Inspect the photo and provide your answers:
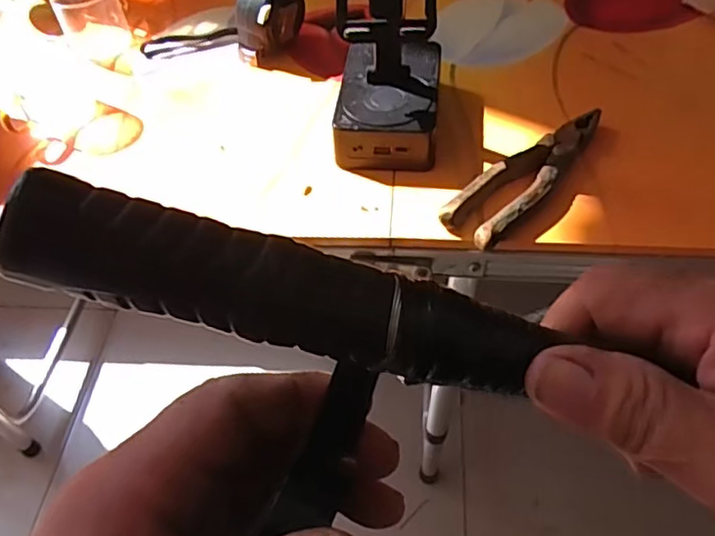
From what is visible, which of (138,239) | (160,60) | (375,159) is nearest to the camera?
(138,239)

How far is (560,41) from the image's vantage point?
56.5cm

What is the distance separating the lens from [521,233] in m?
0.413

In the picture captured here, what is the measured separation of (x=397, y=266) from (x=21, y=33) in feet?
1.591

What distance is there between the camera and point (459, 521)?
0.817m

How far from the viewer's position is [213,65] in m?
0.572

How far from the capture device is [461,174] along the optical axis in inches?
18.19

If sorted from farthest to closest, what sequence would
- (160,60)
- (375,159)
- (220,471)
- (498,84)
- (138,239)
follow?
(160,60), (498,84), (375,159), (220,471), (138,239)

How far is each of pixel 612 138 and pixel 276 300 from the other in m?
0.402

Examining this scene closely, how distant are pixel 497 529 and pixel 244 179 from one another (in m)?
0.598

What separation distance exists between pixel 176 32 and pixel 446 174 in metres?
0.335

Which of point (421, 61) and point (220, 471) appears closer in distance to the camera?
point (220, 471)

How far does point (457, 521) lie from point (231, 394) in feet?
2.380

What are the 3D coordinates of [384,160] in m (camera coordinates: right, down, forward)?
(0.020, -0.080, 0.456)

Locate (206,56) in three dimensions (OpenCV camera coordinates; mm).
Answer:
(-145, -203, 582)

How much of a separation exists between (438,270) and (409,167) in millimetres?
80

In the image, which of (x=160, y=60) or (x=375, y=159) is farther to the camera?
(x=160, y=60)

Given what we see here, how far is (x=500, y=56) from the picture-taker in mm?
552

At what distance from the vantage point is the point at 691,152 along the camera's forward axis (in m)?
0.464

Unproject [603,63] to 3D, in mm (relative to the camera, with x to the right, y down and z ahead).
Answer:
(216, -180, 544)

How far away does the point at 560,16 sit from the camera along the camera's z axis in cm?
58.9

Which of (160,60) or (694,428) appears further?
(160,60)

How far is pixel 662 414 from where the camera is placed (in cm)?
15.6
